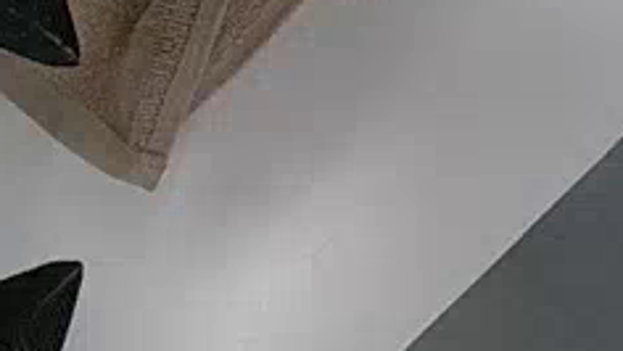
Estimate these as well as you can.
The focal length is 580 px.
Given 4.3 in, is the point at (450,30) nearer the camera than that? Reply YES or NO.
NO
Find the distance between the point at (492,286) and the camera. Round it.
Approx. 57 in
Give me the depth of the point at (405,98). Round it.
Approx. 11 in
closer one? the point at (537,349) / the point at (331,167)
The point at (331,167)
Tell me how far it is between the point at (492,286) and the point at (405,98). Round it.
Approx. 50 in
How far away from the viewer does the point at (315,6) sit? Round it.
Approx. 10 in
